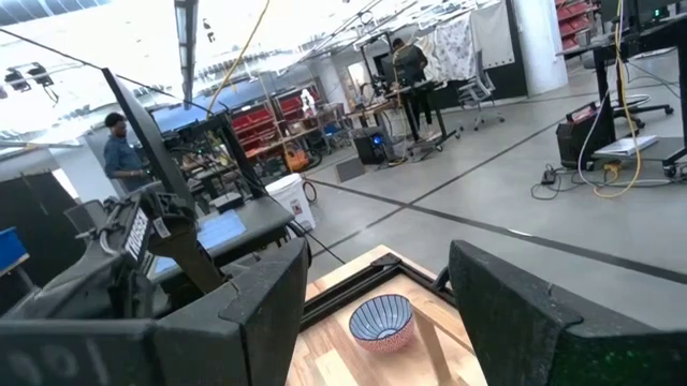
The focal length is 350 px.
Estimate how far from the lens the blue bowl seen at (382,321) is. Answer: 0.64 meters
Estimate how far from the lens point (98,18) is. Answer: 3.26 meters
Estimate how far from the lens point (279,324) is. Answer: 0.08 meters
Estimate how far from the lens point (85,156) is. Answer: 4.55 meters
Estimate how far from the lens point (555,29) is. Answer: 5.44 meters
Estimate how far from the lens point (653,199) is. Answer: 2.28 meters
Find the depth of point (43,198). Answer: 3.97 meters
